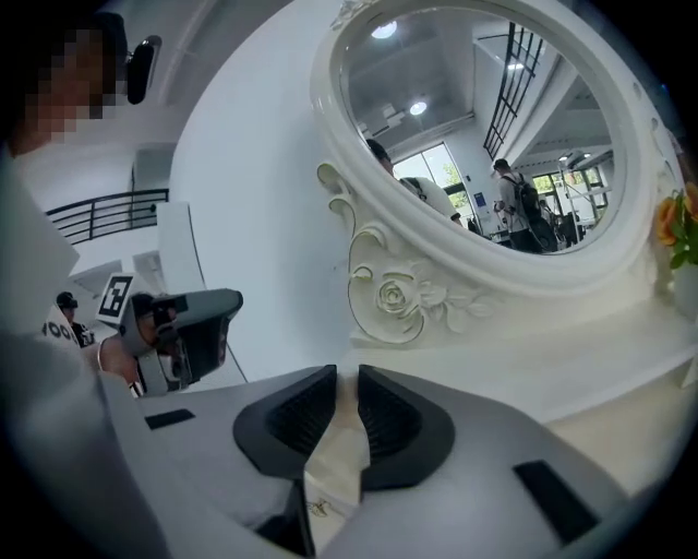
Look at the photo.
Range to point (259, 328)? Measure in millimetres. Around 577 millimetres.
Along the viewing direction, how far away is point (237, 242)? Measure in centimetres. Around 52.7 centimetres.
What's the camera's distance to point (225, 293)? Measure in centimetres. Around 17.1 centimetres.
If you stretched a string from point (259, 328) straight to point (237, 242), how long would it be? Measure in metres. Around 0.331 metres.
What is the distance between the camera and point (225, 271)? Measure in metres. Around 0.646 metres.
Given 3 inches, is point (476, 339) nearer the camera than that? No.
